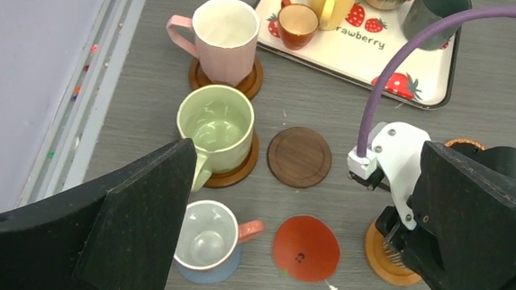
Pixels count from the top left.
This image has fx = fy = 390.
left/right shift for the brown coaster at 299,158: left by 0.7 inches
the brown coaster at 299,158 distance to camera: 21.2 inches
